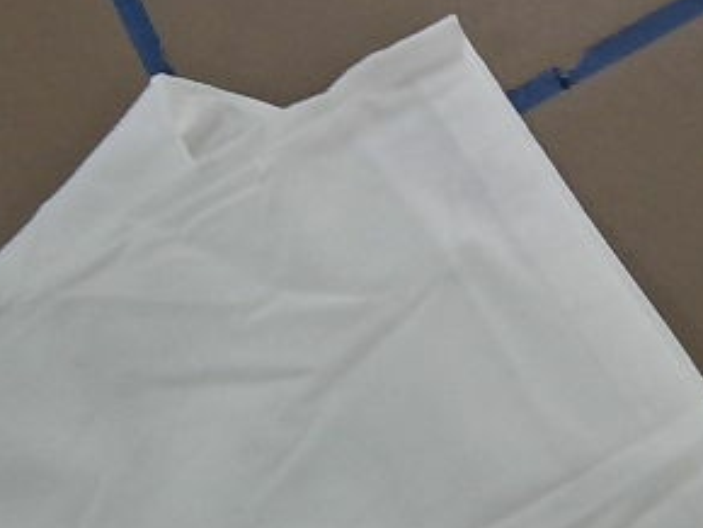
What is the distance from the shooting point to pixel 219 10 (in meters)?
0.421

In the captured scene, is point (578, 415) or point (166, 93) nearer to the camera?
point (578, 415)

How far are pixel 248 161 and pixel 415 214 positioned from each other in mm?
65

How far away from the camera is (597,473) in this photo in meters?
0.340

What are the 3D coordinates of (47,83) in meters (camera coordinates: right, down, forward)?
(-0.114, -0.068, 0.432)

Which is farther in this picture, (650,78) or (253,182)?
(253,182)

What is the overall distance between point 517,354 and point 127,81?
0.590ft

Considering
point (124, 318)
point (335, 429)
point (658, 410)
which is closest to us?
point (658, 410)

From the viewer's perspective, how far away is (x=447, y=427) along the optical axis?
35.7 cm

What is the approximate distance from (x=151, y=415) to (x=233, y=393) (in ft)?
0.093

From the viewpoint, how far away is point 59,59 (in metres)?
0.434

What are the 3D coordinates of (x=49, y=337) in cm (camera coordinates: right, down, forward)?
(-10.2, 2.5, 39.9)

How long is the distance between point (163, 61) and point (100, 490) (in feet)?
0.506

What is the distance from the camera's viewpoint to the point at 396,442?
0.361 metres

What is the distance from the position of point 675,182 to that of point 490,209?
0.062 meters

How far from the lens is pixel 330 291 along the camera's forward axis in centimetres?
38.0

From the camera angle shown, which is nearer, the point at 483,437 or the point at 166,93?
the point at 483,437

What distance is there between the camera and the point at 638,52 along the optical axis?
0.374 metres

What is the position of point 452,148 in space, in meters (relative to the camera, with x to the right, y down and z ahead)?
(0.034, -0.039, 0.381)

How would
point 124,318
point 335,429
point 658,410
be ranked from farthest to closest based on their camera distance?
point 124,318 → point 335,429 → point 658,410

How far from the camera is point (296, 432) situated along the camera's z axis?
1.216 ft

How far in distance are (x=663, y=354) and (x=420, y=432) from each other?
80 mm

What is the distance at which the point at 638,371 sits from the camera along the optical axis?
0.344 metres
